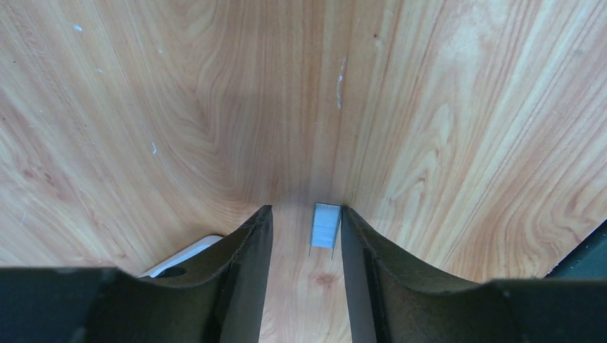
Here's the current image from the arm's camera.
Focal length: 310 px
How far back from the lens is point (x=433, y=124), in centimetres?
11.1
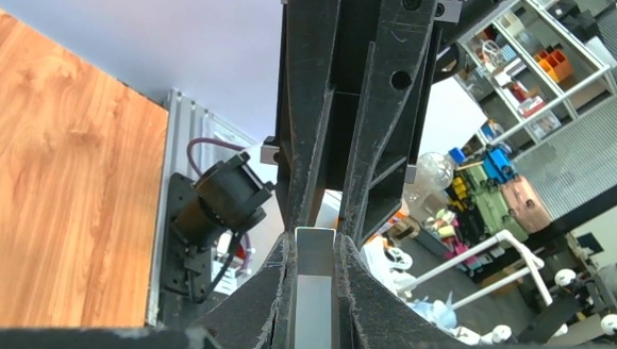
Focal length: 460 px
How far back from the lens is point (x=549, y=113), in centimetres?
418.8
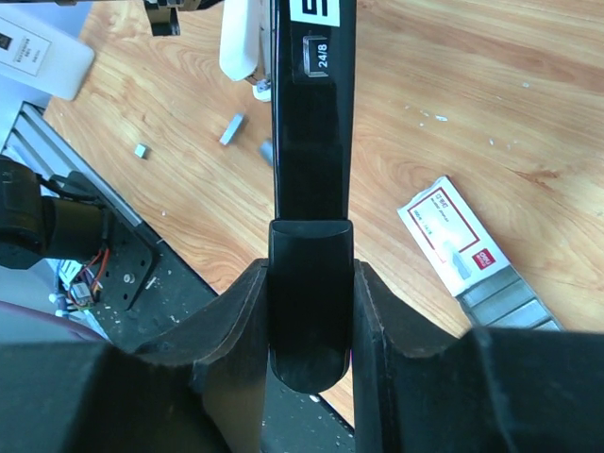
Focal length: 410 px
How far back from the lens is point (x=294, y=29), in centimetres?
12.1
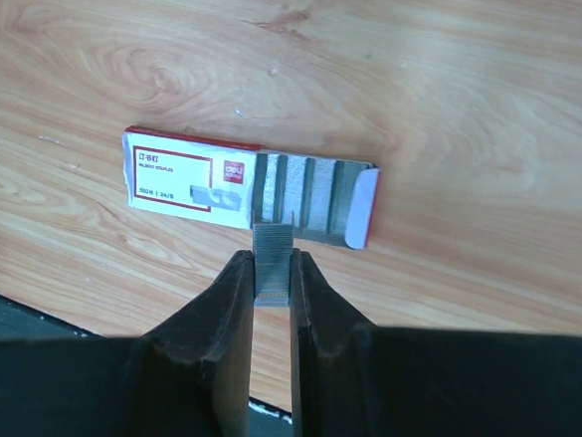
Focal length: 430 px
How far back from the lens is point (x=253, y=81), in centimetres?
19.1
